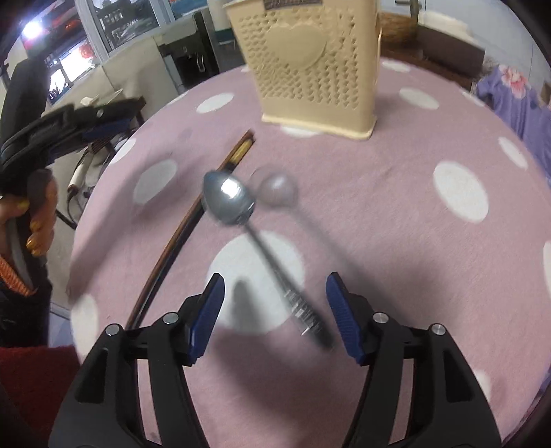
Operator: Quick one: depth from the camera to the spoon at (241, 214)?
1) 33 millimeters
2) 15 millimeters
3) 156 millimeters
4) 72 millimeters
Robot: 3)
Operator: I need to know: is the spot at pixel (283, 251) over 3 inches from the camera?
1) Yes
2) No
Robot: 1)
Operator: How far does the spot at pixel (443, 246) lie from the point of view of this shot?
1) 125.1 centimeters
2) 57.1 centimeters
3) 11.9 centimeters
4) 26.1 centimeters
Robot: 3)
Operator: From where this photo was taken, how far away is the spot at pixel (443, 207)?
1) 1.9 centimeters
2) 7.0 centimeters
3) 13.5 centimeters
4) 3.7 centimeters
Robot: 3)
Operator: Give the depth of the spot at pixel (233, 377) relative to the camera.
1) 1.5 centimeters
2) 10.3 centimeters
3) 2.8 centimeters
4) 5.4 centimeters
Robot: 2)
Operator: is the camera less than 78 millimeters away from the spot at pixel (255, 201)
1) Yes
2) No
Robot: 2)
